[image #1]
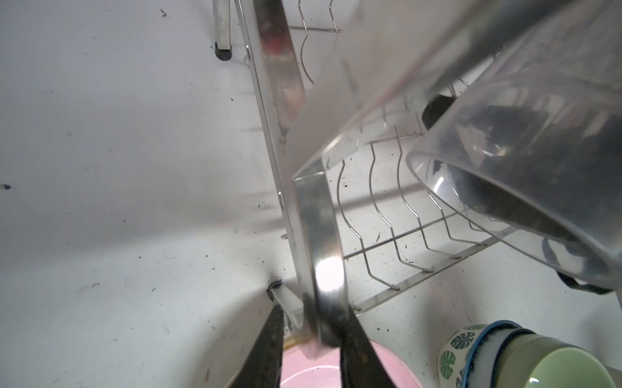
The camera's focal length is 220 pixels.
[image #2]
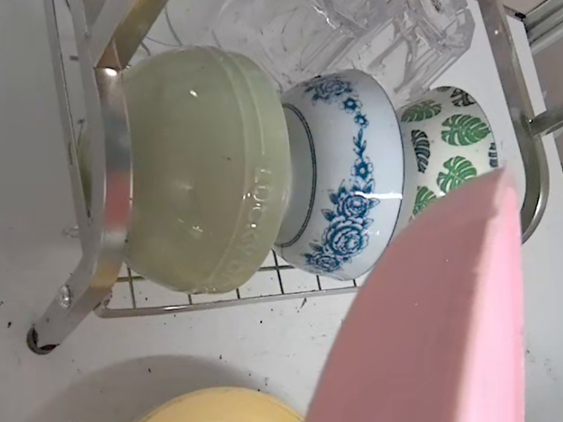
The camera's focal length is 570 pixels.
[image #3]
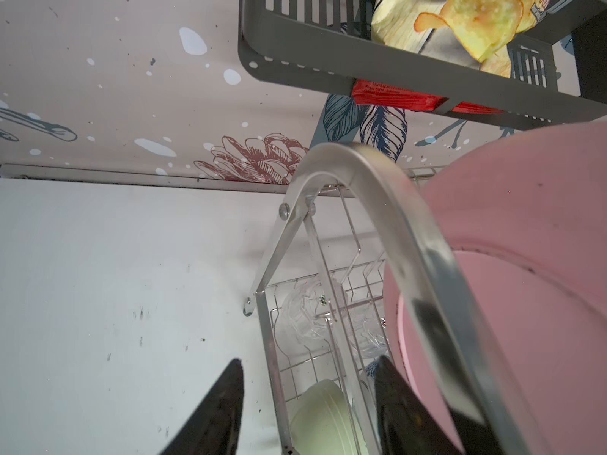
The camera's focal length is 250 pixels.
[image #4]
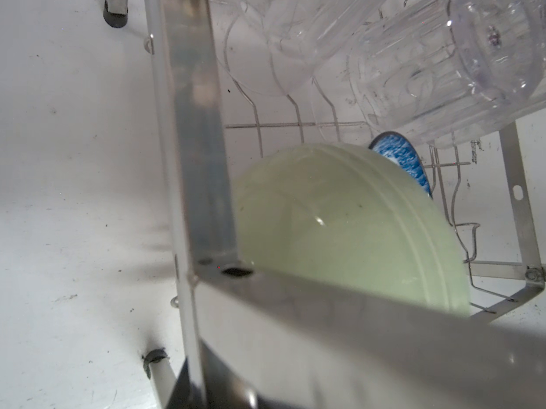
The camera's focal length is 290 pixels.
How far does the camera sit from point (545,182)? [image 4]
Point (545,182) sits about 20.3 inches away.

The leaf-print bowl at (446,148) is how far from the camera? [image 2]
Around 14.2 inches.

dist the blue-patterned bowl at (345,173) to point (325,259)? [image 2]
Around 1.9 inches.

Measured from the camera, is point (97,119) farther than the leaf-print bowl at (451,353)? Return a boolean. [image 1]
false

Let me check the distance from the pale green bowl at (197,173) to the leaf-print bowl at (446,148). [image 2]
Around 7.2 inches.

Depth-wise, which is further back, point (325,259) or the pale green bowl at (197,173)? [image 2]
Point (325,259) is farther.

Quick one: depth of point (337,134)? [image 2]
I'd estimate 12.0 inches.

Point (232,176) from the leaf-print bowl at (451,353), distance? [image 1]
~10.6 inches

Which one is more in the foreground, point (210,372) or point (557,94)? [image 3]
I'd say point (557,94).

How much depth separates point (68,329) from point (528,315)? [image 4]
Around 11.4 inches, I think.

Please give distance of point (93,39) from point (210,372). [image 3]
Roughly 17.2 inches in a straight line.

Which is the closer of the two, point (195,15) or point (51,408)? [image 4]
Point (195,15) sits closer.

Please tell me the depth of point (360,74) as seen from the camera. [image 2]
Roughly 13.1 inches from the viewpoint.

